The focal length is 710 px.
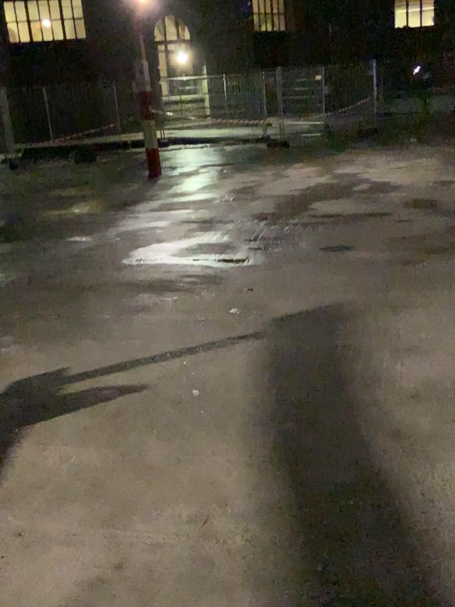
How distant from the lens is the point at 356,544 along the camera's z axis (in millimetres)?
1986

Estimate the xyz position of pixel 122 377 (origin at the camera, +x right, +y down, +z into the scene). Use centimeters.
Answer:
(-49, 34, 330)

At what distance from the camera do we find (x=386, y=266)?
4929 mm

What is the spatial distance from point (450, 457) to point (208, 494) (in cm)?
81

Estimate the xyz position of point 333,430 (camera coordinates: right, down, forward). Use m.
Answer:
(0.39, 0.47, 2.61)

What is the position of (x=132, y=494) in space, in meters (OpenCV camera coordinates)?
(-0.31, 0.63, 2.35)

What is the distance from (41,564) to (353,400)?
1.34 m

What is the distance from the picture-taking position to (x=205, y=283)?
193 inches

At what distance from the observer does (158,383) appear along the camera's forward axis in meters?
3.19

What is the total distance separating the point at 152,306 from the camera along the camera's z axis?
4.41 m

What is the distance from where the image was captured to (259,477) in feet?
7.77

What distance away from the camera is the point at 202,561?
198cm

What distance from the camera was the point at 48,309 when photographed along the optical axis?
4.53m

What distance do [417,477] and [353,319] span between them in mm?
1612

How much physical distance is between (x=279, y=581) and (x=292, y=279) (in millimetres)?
3060

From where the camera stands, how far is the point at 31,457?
2655mm
